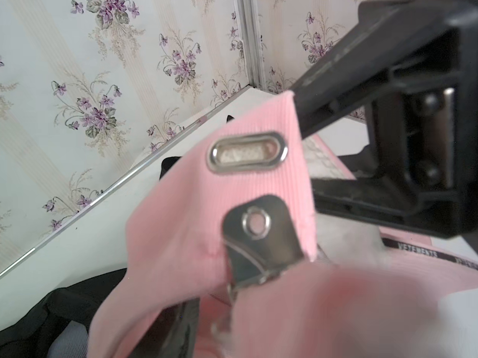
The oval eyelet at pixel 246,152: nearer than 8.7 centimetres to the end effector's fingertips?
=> yes
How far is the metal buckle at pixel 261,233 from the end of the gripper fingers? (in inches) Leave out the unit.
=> 1.8
